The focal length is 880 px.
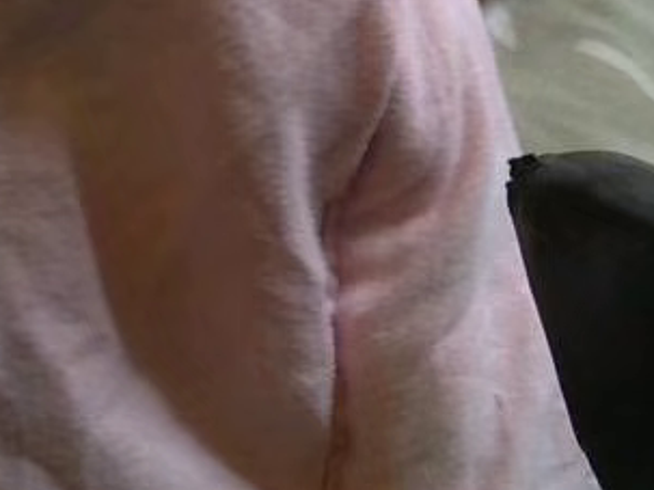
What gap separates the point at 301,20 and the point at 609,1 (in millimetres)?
90

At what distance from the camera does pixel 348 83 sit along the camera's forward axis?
11.2cm

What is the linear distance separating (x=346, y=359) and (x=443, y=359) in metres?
0.015

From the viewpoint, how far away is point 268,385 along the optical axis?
121mm

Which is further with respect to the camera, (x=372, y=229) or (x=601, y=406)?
(x=372, y=229)

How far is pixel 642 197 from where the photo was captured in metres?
0.084

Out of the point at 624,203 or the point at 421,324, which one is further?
the point at 421,324

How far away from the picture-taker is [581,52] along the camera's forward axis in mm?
169

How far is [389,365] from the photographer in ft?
0.410

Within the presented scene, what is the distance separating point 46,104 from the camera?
0.109 meters

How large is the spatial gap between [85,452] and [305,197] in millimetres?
45

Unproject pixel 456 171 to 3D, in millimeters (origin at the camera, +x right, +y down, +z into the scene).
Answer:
(18, -11, 127)

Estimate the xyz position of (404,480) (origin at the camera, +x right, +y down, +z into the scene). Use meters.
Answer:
(0.010, 0.033, 0.128)

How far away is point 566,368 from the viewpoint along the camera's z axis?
0.095 meters

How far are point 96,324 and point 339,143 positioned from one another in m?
0.041

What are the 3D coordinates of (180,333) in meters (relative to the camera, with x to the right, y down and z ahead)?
(-0.020, 0.012, 0.119)

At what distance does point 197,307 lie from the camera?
11.8 centimetres

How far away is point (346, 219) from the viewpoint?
122mm

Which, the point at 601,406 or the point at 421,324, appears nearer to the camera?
the point at 601,406

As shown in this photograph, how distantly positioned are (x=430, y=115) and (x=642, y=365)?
0.171 ft

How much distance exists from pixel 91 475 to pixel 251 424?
0.023 m
